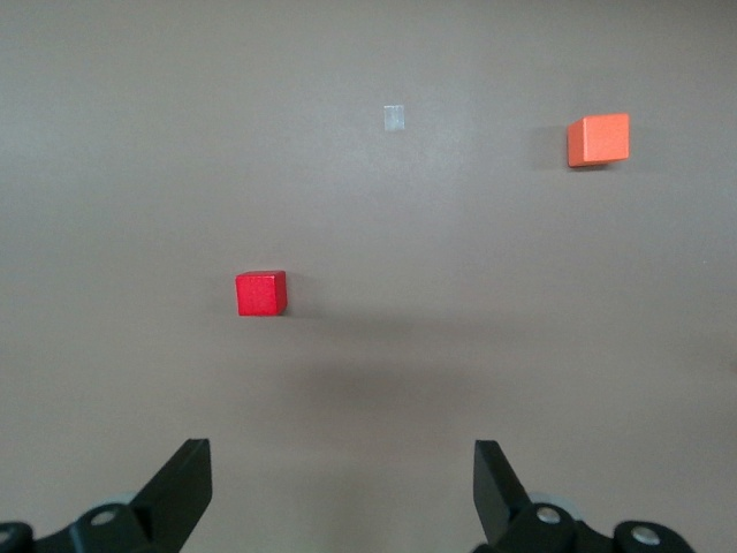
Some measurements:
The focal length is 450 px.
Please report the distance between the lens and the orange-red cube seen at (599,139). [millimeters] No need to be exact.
502 mm
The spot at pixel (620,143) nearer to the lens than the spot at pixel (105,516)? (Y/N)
N
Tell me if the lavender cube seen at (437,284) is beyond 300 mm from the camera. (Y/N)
not found
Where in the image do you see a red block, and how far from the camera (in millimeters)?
(260,294), 535 mm
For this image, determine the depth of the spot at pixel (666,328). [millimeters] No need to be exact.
562 mm
